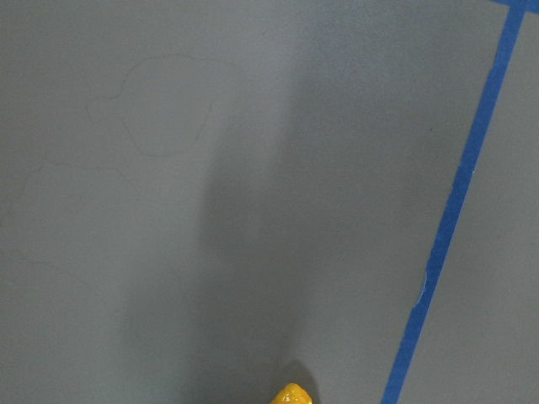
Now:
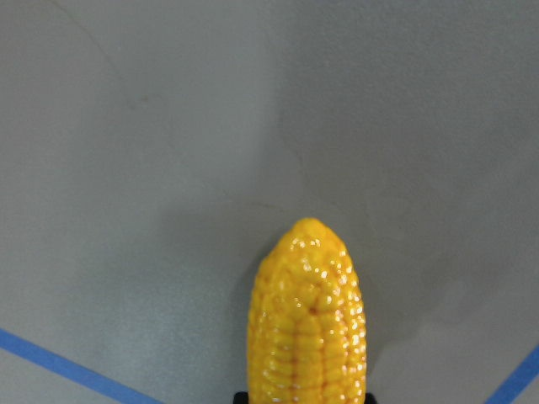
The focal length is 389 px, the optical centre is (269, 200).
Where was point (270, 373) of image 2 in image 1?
out of view
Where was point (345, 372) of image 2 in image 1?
out of view
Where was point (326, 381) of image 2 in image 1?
out of view
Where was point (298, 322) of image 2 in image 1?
out of view
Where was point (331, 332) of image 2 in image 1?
out of view
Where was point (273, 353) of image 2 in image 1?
out of view
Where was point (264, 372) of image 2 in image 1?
out of view
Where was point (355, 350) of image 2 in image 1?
out of view
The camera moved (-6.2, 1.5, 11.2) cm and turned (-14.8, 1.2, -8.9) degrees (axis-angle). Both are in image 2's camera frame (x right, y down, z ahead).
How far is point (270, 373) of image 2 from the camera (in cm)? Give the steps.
Match in image 1: out of view, so can't triangulate
Depth: about 13.4 cm
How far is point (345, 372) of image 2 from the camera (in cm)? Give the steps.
Match in image 1: out of view, so can't triangulate
Depth: about 13.3 cm
